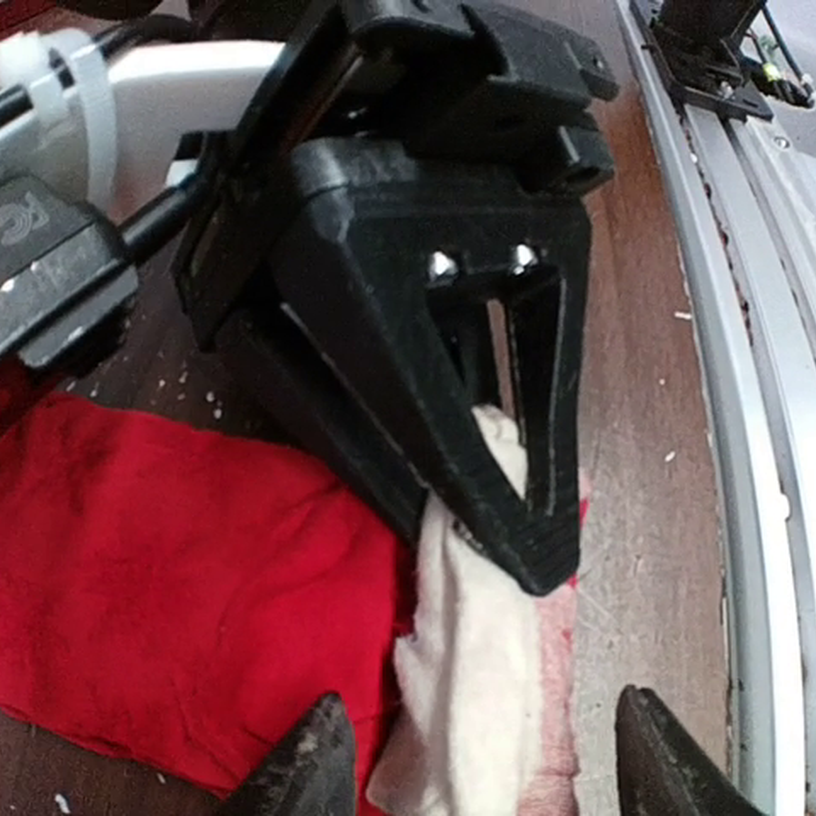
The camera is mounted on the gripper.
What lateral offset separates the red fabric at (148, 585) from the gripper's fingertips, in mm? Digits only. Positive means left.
74
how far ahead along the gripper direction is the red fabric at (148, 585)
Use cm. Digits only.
1.9
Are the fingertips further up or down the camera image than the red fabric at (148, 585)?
down
